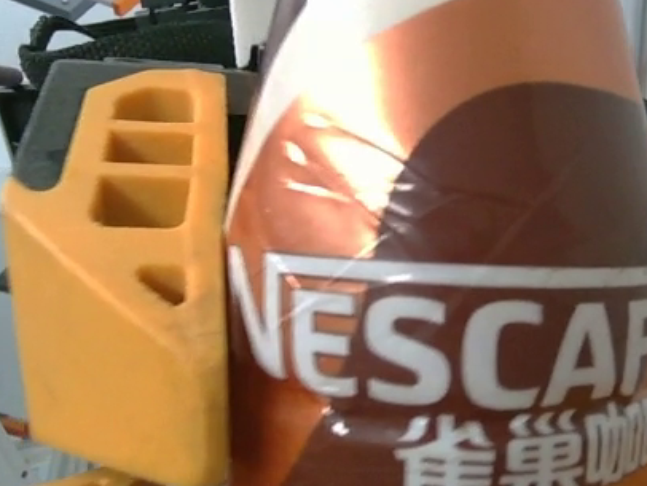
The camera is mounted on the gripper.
What's the depth of the spot at x=207, y=112 in this frame?
A) 312mm
B) 171mm
C) 570mm
D) 94mm
Answer: D) 94mm
Which is nearer to us in this shot, the spot at x=222, y=42 or the spot at x=555, y=206?
A) the spot at x=555, y=206
B) the spot at x=222, y=42
Answer: A) the spot at x=555, y=206
Check whether the distance from the camera to the spot at x=450, y=402 exceeds 24mm.
A) No
B) Yes
Answer: B) Yes
Given 100mm, is the spot at x=442, y=403 nearer the camera than that?
A) No
B) Yes
Answer: B) Yes
Give me the depth of the spot at x=614, y=176.
A) 63mm
B) 32mm
Answer: A) 63mm
distance from camera to the spot at x=223, y=386?
A) 33mm
B) 62mm
Answer: B) 62mm
